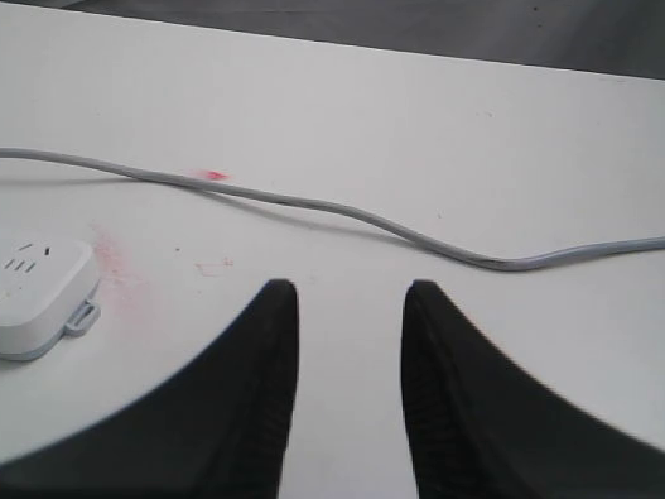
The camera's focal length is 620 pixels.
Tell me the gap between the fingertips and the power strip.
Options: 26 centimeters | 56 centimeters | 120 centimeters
26 centimeters
